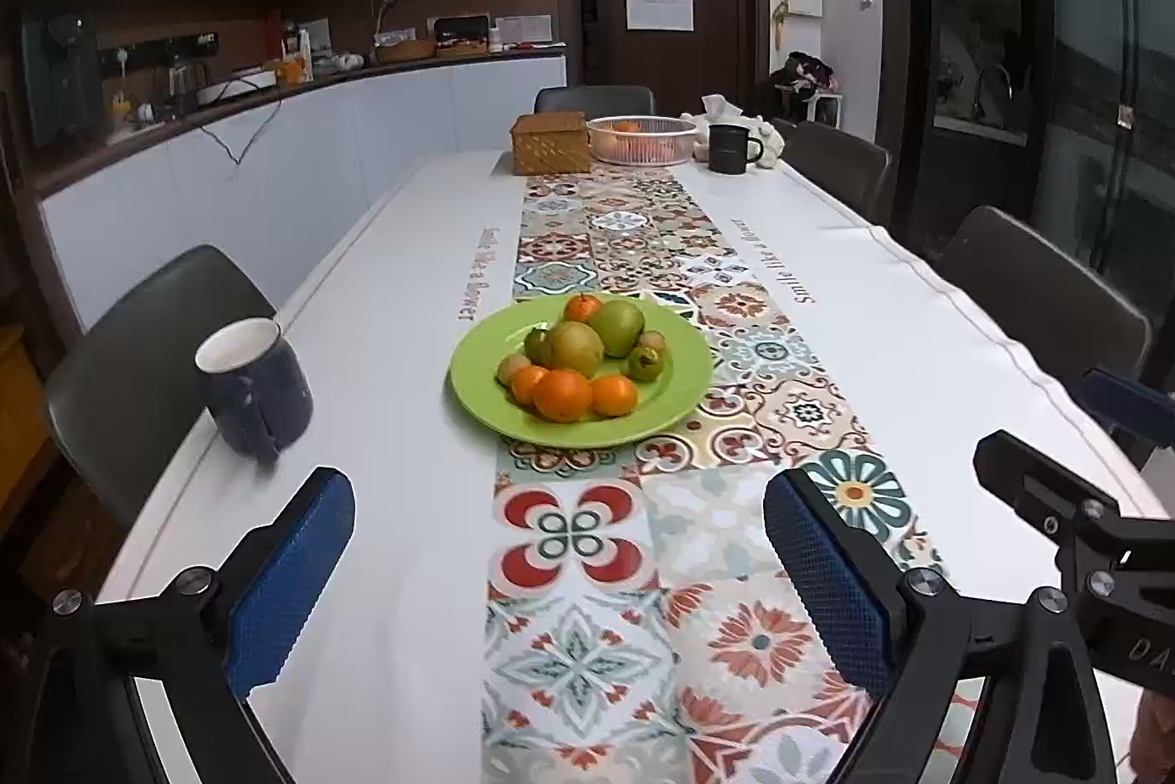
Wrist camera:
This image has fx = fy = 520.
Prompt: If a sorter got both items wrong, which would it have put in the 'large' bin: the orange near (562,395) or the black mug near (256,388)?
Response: the orange

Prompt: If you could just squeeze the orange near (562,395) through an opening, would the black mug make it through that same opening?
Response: no

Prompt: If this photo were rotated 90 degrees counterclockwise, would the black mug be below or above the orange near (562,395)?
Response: below

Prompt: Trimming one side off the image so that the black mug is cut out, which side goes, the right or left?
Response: left

